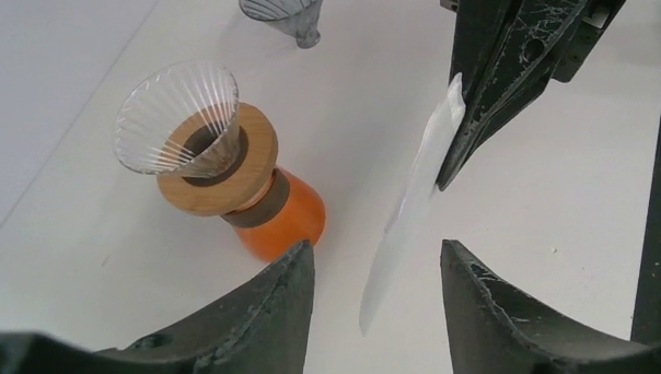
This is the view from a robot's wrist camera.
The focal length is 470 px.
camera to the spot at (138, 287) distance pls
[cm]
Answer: 52 centimetres
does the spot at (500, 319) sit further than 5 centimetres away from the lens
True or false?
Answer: True
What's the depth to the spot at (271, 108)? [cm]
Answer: 58 centimetres
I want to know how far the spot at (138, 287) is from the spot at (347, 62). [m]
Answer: 0.35 metres
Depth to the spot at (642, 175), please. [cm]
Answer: 40 centimetres
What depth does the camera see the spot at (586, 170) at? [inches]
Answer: 17 inches
